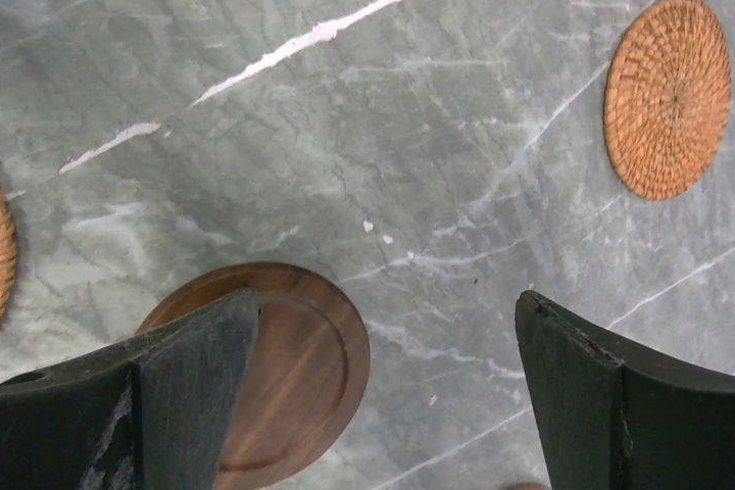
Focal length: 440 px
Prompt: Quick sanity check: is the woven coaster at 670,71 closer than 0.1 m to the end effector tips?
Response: No.

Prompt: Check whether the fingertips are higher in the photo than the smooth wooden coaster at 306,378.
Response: Yes.

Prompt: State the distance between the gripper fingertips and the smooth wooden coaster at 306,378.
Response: 0.052 m.

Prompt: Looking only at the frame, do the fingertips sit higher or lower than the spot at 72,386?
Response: Higher.

